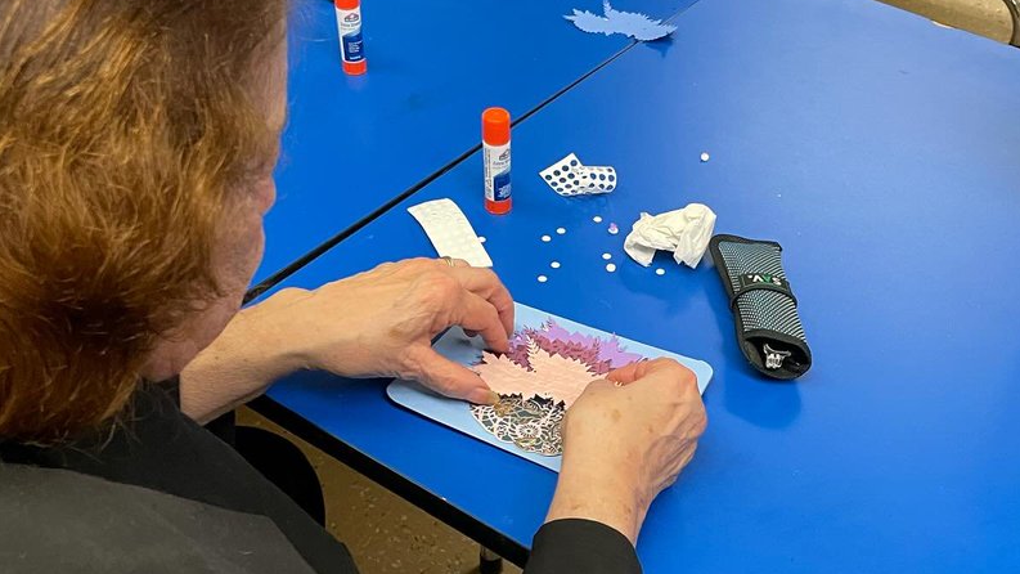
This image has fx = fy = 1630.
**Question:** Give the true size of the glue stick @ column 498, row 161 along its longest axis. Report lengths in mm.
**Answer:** 89

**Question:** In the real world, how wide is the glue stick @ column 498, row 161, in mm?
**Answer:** 22

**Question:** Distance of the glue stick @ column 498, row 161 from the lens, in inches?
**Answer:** 54.2

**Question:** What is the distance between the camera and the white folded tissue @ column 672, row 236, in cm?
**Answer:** 136.4

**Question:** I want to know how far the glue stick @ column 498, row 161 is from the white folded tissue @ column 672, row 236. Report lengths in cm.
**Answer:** 16.0

